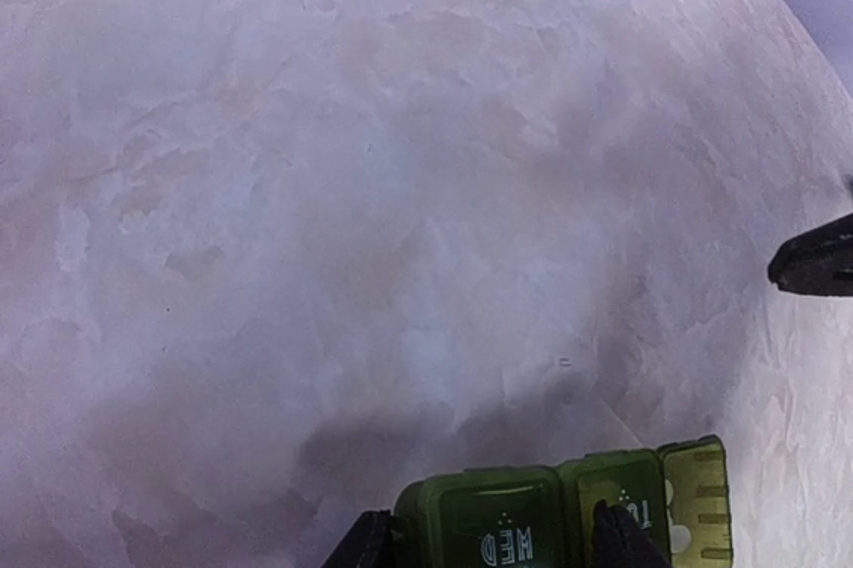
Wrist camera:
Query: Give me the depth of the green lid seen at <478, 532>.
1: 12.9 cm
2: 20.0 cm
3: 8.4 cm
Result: 3
